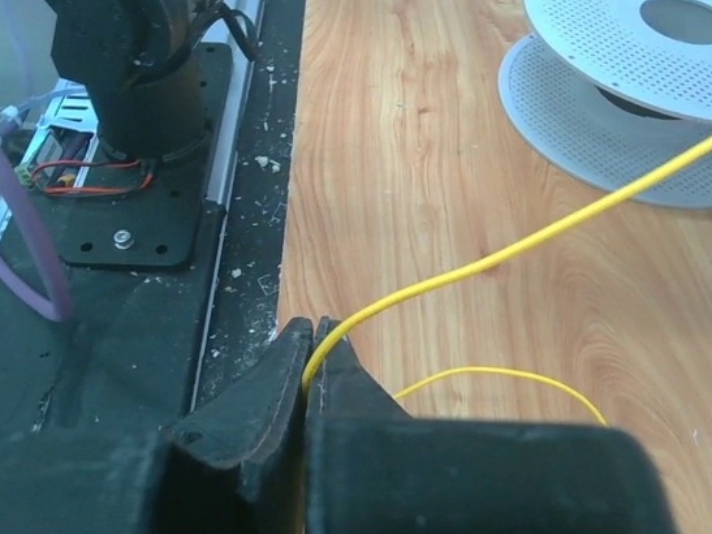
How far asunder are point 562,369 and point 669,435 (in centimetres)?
5.4

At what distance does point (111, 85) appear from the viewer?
0.267 metres

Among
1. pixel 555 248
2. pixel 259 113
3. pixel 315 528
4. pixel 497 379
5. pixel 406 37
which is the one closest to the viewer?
pixel 315 528

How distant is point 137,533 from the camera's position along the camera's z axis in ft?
0.117

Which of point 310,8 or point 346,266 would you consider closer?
point 346,266

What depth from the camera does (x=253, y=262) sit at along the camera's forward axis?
326 mm

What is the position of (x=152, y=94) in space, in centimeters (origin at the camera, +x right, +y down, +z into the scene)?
(-10.7, -9.1, 28.8)

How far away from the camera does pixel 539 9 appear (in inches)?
13.62

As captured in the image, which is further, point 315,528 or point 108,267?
point 108,267

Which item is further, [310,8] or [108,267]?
[310,8]

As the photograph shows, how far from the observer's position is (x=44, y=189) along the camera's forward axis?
1.032 ft

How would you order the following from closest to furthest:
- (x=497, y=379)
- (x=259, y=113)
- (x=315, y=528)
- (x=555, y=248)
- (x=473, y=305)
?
(x=315, y=528), (x=497, y=379), (x=473, y=305), (x=555, y=248), (x=259, y=113)

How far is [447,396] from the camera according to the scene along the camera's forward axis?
0.878ft

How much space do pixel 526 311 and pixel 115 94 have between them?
242 mm

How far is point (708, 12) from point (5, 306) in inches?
17.84

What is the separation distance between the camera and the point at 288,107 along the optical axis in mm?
408

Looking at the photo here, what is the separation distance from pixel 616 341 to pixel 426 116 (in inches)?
7.45

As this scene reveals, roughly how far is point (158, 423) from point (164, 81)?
0.565ft

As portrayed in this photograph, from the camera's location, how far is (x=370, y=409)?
3.33 inches

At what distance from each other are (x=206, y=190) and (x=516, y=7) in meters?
0.315

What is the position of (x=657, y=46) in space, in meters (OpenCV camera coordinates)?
(0.175, -0.128, 0.330)

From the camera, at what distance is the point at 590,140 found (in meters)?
0.376

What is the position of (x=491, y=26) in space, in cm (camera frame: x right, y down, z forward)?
(10.8, -19.2, 45.1)
